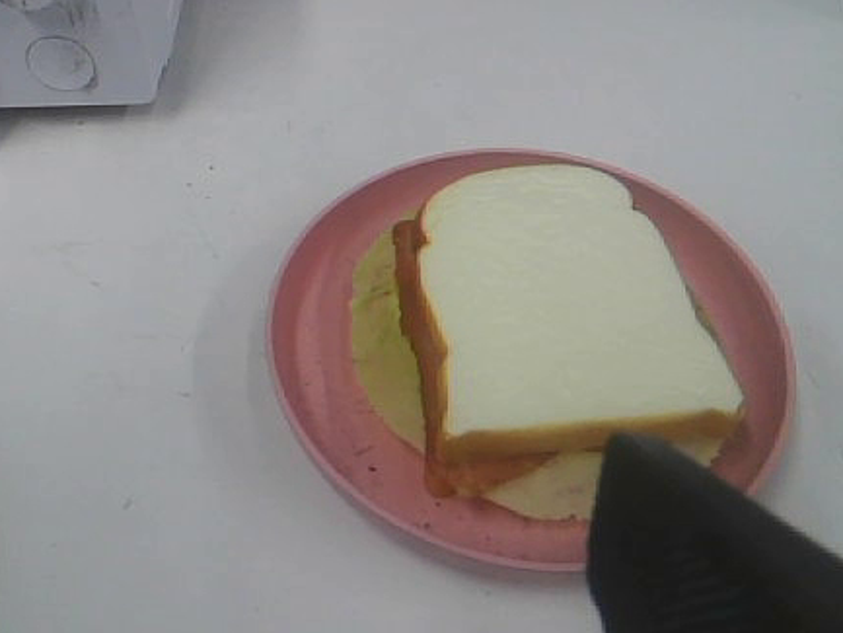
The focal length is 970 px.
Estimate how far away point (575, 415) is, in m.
0.35
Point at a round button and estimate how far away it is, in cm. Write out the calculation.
Location: (63, 67)
Edge pixels: (28, 64), (94, 64)
Size in pixels = 94 - 28 = 66 px
Actual size ≈ 3.5 cm
Depth = focal length * actual size / size in pixels = 970 * 3.5 / 66 = 51.4 cm
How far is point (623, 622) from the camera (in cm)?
11.2
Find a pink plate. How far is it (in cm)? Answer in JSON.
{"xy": [361, 456], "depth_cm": 39.4}
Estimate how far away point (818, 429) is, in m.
0.39
